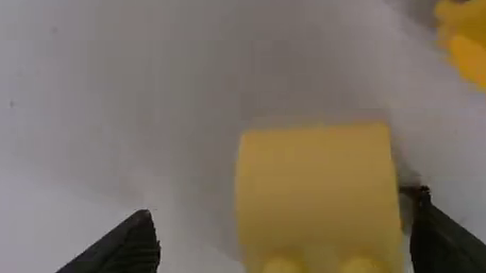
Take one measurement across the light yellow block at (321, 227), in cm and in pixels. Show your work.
True span ≈ 3.0 cm
Endpoints: (238, 231), (401, 224)
Span in the image = √((401 - 238)² + (231 - 224)²) = 163 px
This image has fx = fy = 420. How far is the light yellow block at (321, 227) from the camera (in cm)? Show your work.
Distance = focal length × true span / span in the image = 420 × 3.0 / 163 = 7.7 cm
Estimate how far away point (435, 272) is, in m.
0.080
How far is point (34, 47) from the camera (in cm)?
9.2
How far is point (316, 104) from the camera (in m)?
0.090
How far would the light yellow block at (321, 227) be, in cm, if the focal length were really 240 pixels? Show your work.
Distance = focal length × true span / span in the image = 240 × 3.0 / 163 = 4.4 cm
